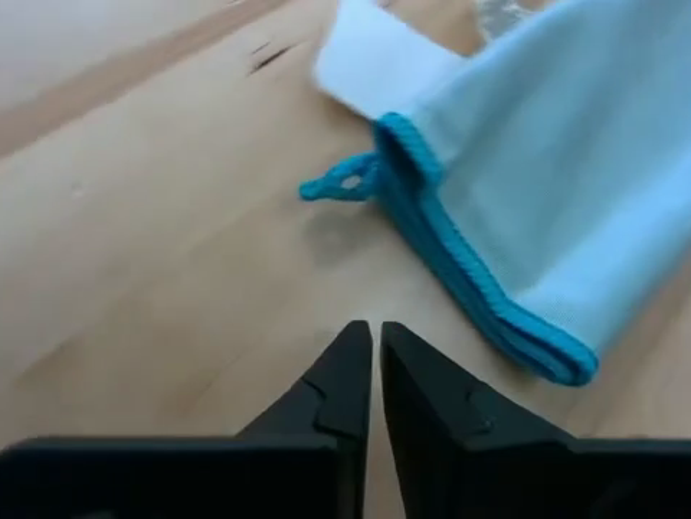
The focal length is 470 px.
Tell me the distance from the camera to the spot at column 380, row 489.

4.4 inches

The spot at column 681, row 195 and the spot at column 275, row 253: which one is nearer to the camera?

the spot at column 275, row 253

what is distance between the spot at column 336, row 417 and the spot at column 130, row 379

2.4 inches

